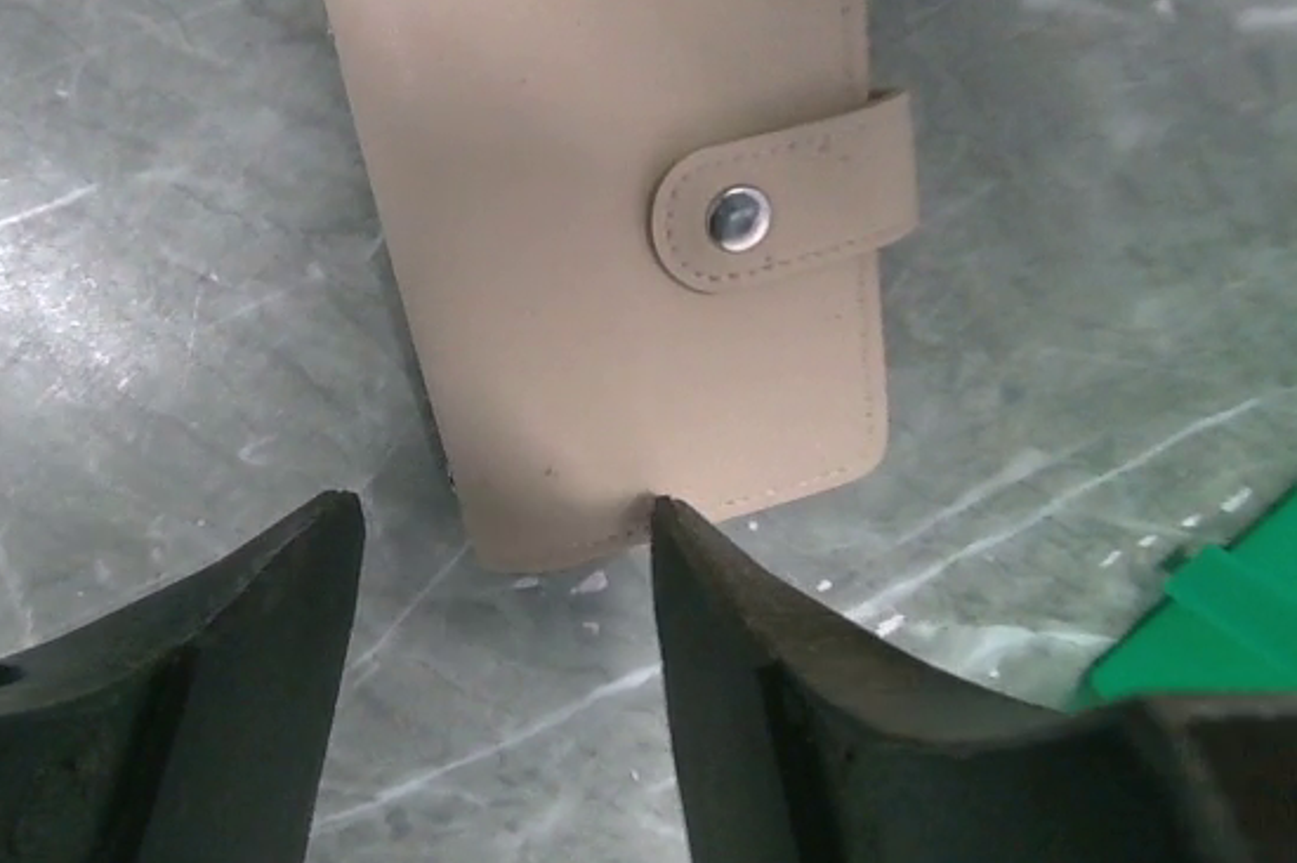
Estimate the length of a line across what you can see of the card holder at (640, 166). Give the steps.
True size ≈ 7.9 cm
Edge pixels: (388, 242), (907, 121)
Size in pixels = √((907 − 388)² + (242 − 121)²) = 533 px
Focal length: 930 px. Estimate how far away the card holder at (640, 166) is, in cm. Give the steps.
Depth = focal length × true size / size in pixels = 930 × 7.9 / 533 = 13.8 cm
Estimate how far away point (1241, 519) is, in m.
0.203
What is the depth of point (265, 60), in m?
0.137
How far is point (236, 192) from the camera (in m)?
0.143
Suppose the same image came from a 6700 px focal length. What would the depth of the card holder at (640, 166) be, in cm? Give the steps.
Depth = focal length × true size / size in pixels = 6700 × 7.9 / 533 = 99.3 cm
